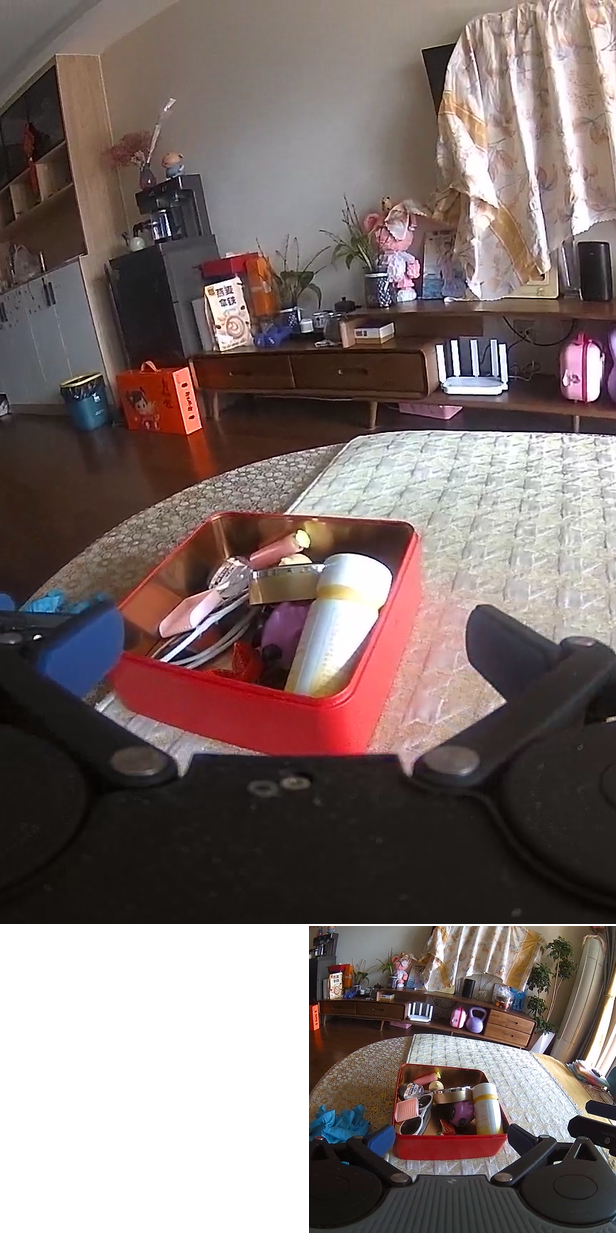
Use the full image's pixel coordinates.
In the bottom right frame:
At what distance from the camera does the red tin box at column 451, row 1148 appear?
244 millimeters.
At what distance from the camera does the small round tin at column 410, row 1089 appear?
340 millimeters.
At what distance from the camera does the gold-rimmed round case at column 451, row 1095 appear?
310 millimeters.
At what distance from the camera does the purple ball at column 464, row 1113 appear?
297 millimeters.
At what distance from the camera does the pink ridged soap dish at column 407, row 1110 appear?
303 millimeters.
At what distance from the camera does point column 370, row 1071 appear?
412 millimeters.
